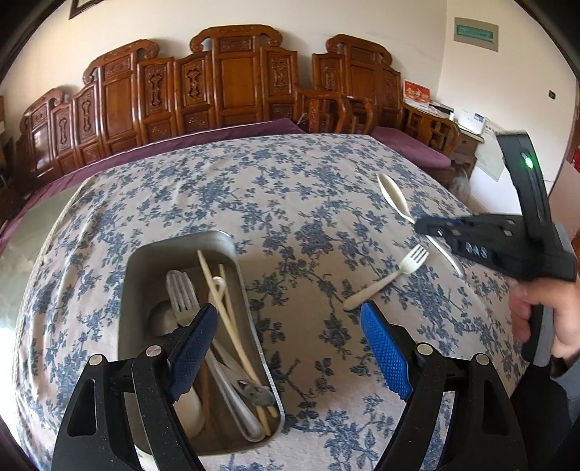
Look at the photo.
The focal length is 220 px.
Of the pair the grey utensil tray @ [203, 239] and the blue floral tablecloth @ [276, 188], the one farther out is the blue floral tablecloth.
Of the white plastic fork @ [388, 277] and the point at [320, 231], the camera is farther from the point at [320, 231].
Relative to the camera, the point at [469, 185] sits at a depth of 1341 mm.
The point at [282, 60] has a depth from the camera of 949 mm.
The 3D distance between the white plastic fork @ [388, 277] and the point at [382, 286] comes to 18 mm.
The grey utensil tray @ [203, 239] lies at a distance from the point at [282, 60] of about 1283 mm.
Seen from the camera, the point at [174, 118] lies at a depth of 951 mm.
